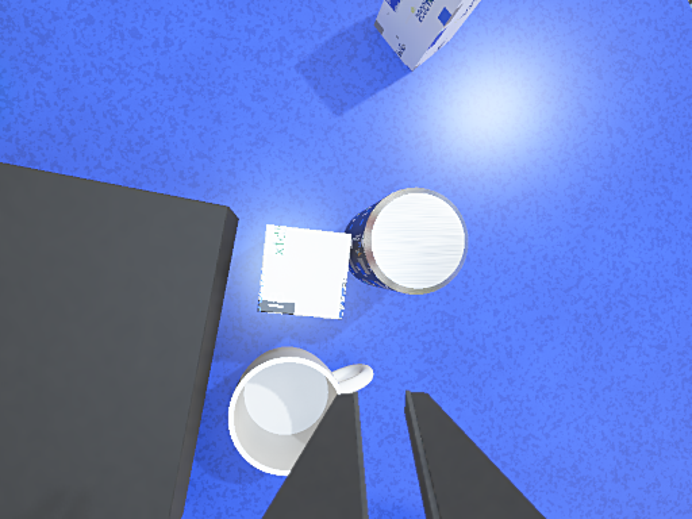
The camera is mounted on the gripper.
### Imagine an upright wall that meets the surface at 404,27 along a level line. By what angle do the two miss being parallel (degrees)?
0°

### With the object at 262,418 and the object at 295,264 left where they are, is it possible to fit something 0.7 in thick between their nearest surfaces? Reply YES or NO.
YES

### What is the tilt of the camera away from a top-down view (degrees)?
7°

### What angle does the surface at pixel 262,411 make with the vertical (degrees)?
90°

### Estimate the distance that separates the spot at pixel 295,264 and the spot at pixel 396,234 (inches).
2.5 in

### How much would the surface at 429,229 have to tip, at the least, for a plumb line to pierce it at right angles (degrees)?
0°

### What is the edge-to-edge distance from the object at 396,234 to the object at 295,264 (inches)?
0.3 in

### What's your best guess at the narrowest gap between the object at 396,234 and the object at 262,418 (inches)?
2.3 in

